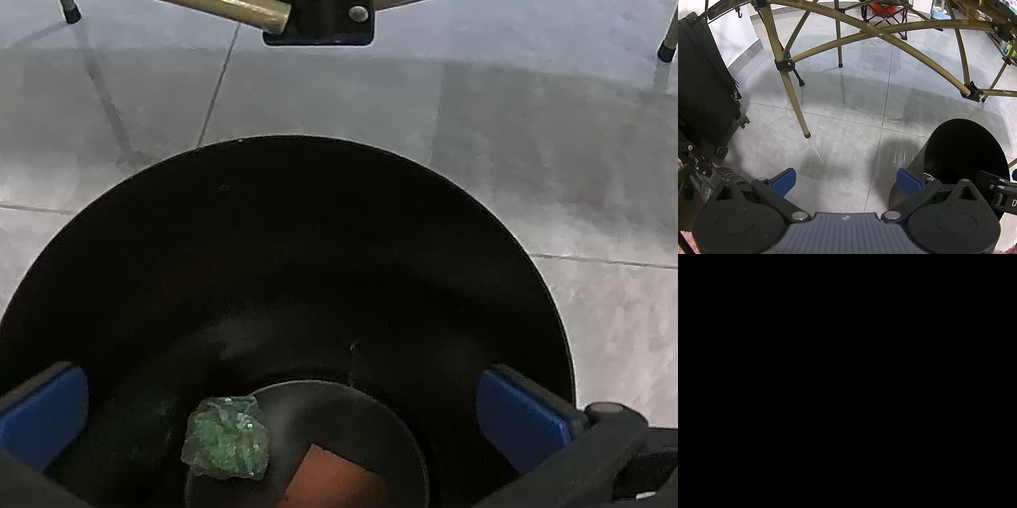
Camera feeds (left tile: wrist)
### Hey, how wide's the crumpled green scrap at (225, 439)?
6.0 cm.

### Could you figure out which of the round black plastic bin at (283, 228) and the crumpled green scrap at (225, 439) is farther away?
The crumpled green scrap.

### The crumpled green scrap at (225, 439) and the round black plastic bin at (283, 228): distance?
18.4 cm.

